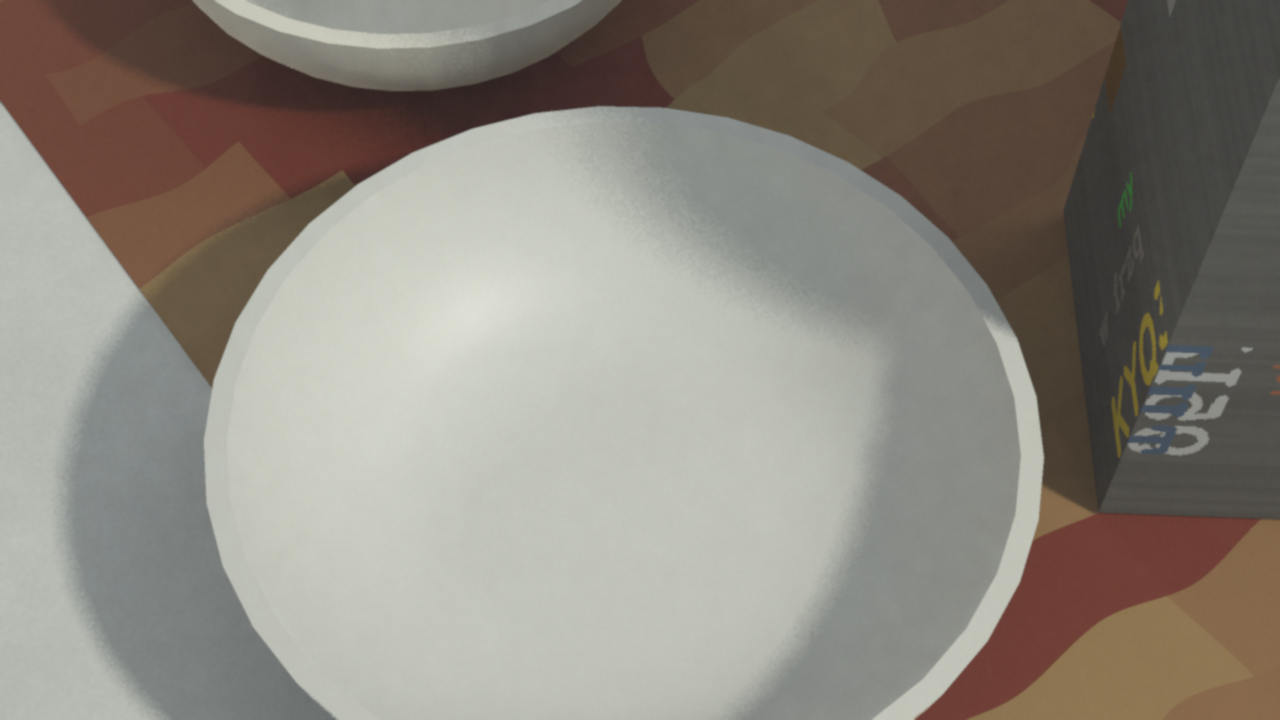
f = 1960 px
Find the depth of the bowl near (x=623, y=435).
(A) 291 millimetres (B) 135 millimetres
(A)
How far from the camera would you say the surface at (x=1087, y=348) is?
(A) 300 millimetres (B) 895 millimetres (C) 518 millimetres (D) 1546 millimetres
(A)
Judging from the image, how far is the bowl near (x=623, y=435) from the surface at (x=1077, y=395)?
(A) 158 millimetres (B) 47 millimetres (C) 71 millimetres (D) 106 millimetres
(C)
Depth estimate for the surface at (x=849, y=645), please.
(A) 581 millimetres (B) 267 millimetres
(B)
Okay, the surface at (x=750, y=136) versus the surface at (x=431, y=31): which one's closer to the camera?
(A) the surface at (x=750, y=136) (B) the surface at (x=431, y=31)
(A)
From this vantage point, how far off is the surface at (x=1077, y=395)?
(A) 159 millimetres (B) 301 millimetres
(B)
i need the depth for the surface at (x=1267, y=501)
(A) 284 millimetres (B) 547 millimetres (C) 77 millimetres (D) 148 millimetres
(A)
